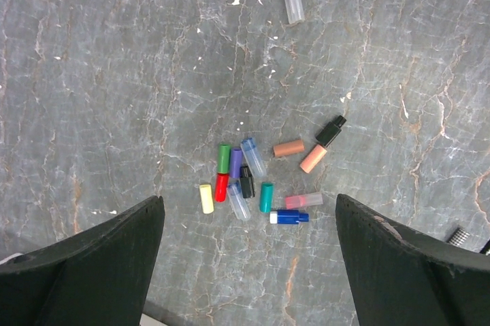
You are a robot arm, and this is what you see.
> Tell me the distance between the camera and the small metal spring at 459,237. Use centimeters.
Approx. 30.4 cm
> What's the horizontal offset of the small metal spring at 459,237 from the tool tip in this view in centimeters?
Right 21.8 cm
